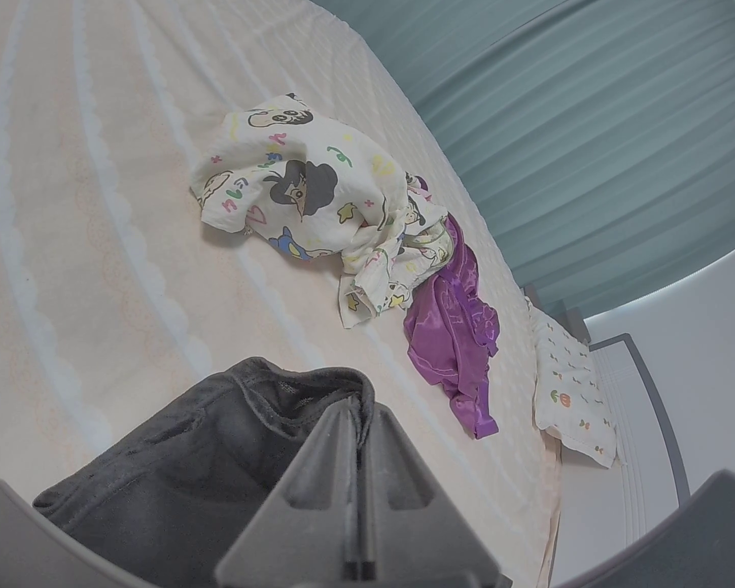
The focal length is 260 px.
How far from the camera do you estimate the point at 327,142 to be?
167 millimetres

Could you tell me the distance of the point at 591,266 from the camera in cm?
125.5

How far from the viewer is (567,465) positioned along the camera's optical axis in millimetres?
722

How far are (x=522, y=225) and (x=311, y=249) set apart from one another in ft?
4.971

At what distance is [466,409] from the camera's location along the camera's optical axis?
1.155 ft

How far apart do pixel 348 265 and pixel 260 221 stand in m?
0.094

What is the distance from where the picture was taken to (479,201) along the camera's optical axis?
1407mm

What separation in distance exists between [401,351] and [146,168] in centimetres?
31.5

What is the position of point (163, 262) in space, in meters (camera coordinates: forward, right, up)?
(0.150, -0.140, 0.020)

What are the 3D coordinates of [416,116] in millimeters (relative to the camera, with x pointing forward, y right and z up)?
(967, 215, 749)

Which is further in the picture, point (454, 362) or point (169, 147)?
point (454, 362)

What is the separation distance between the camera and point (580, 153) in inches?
40.36

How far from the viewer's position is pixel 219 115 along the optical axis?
21.4 centimetres

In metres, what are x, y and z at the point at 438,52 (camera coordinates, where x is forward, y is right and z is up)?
(1.078, 0.407, 1.320)

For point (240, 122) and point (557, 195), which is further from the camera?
point (557, 195)

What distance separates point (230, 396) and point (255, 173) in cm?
14.4

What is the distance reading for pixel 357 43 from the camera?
827mm

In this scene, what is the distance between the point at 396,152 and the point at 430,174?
7.63 inches

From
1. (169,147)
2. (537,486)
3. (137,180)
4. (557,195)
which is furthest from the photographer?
(557,195)

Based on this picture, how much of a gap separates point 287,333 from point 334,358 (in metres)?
0.052

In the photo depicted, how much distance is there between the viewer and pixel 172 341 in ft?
0.466

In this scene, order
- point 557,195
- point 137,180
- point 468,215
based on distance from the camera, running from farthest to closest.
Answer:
point 557,195 > point 468,215 > point 137,180

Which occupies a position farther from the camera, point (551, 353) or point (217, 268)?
point (551, 353)
